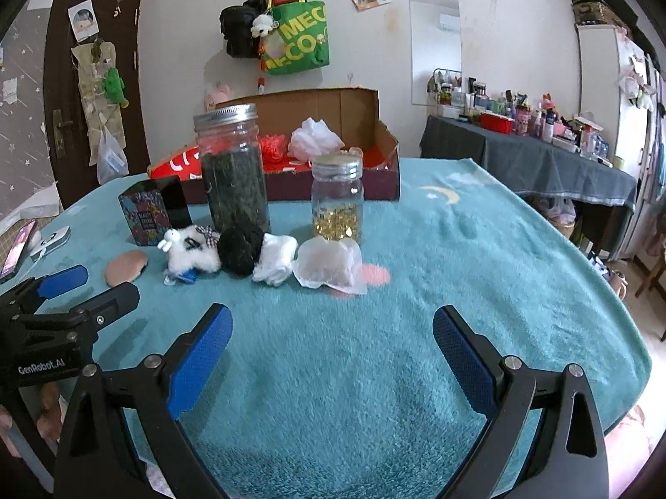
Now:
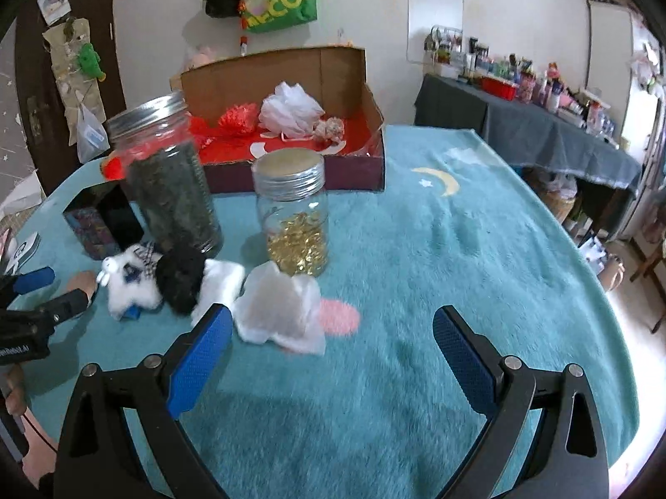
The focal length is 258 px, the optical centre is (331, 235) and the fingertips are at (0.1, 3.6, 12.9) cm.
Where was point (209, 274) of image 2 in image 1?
[268, 244]
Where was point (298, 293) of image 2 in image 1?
[345, 250]
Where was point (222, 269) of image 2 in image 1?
[280, 240]
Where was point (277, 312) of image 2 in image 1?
[327, 266]
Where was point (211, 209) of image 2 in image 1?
[266, 202]
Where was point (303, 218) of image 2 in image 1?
[344, 205]
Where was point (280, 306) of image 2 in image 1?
[330, 261]
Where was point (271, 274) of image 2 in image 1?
[320, 242]
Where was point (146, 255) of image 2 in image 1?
[207, 231]
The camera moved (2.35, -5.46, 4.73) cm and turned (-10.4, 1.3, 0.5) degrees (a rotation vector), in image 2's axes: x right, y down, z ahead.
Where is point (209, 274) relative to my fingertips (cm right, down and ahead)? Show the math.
Match in image 1: (268, 244)
Lens distortion: small
Corrected for the turn = (268, 244) rotated by (10.4, -1.3, -0.5) degrees = (261, 197)
Shift in y = 197 - 274 = -77 px
Pixels from centre = 197 - 235 = -38 px
Depth = (focal length * move down - pixels from centre * move ahead) / shift = (258 * (-5.46) - (-38) * 4.73) / (-77) = (-1408.68 - (-179.74)) / (-77) = -1228.94 / (-77) = 16.0 cm
Right of the camera: about -8.3 cm
Down from the camera: about 2.7 cm
Offset = (right, down, depth) - fingertips = (-8.3, 2.7, 16.0) - (0.1, 3.6, 12.9) = (-8.4, -0.9, 3.1) cm
Between the fingers? no
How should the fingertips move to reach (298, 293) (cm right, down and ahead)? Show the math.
Match in image 1: (345, 250)
Lens distortion: small
Corrected for the turn = (345, 250) rotated by (10.4, -1.3, -0.5) degrees = (339, 203)
Shift in y = 203 - 293 = -90 px
Pixels from centre = 203 - 235 = -32 px
Depth = (focal length * move down - pixels from centre * move ahead) / shift = (258 * (-5.46) - (-32) * 4.73) / (-90) = (-1408.68 - (-151.36)) / (-90) = -1257.32 / (-90) = 14.0 cm
Right of the camera = (x - centre x) * depth / focal length = (298 - 331) * 14.0 / 258 = -1.8 cm
Down from the camera = (y - centre y) * depth / focal length = (293 - 235) * 14.0 / 258 = 3.1 cm
Offset = (right, down, depth) - fingertips = (-1.8, 3.1, 14.0) - (0.1, 3.6, 12.9) = (-1.9, -0.5, 1.1) cm
Between the fingers? maybe
